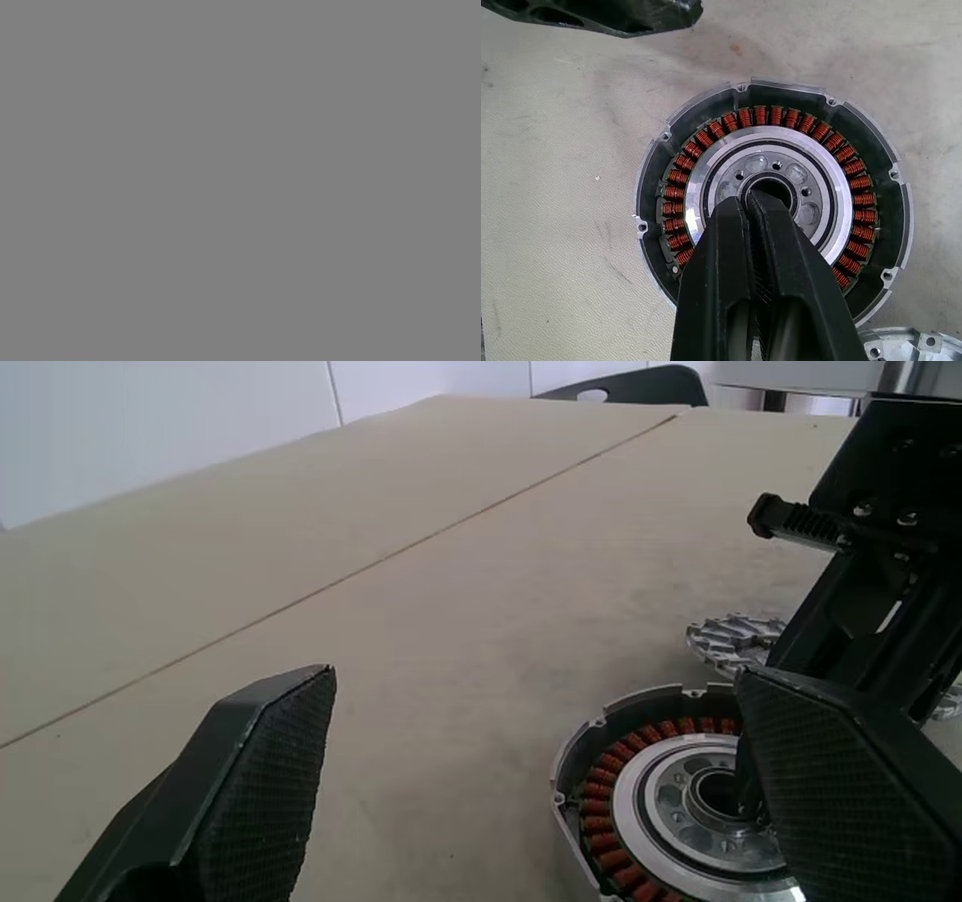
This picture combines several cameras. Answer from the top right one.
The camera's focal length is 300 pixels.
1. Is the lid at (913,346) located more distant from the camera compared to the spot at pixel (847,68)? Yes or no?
No.
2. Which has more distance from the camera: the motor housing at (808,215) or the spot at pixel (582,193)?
I'd go with the spot at pixel (582,193).
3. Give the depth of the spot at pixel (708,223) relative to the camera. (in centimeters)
I'd estimate 7.6cm.
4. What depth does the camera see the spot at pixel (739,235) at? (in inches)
2.7in.
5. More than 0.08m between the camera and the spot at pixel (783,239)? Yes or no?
No.
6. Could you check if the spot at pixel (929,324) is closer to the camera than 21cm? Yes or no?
Yes.
